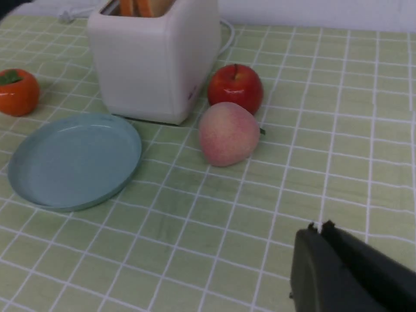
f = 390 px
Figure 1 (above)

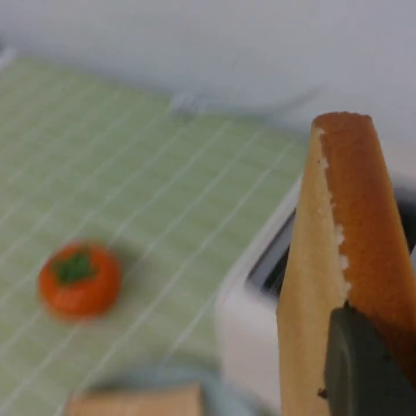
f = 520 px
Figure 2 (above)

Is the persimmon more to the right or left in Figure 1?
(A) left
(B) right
(A)
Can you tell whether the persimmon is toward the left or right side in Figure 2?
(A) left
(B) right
(A)
